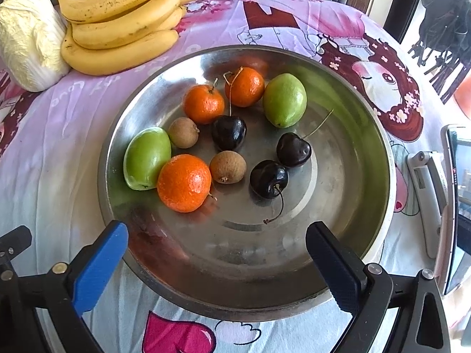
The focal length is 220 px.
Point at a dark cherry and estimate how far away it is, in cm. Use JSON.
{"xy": [227, 130], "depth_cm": 17.2}
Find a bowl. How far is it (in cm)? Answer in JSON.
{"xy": [215, 261], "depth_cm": 14.6}
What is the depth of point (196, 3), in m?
0.339
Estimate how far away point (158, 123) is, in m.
0.199
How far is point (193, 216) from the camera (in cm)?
16.3
